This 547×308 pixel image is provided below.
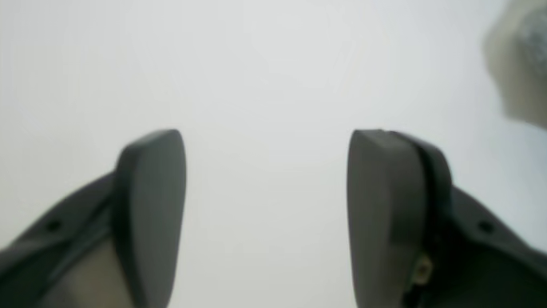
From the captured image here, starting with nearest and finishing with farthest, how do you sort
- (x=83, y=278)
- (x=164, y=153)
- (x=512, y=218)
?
(x=83, y=278)
(x=164, y=153)
(x=512, y=218)

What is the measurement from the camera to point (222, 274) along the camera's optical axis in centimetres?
23.6

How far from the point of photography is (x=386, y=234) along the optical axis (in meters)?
0.084

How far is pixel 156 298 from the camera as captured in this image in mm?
97

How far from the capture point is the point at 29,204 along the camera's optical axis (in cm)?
25.4

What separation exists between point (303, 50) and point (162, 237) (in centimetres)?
15.6

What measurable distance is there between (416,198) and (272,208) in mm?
154

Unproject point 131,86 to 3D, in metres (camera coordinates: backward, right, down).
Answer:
(-0.246, -0.079, -0.037)

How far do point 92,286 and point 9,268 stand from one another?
1.6cm

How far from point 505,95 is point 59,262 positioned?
0.215 metres

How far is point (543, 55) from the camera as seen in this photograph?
21.4cm

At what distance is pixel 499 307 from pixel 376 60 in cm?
17.4

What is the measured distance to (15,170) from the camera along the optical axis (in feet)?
0.839

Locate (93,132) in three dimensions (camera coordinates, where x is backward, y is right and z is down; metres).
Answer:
(-0.249, -0.102, -0.012)

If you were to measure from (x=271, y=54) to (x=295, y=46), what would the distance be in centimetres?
1.3

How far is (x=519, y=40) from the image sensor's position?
21.7 centimetres

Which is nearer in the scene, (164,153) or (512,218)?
(164,153)

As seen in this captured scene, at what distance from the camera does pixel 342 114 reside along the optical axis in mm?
228

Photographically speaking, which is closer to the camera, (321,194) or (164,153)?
(164,153)

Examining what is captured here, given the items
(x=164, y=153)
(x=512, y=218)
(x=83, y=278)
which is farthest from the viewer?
(x=512, y=218)

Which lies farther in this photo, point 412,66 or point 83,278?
point 412,66

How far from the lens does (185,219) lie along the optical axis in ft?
0.786

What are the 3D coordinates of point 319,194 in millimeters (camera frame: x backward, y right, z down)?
(-229, 25, 22)
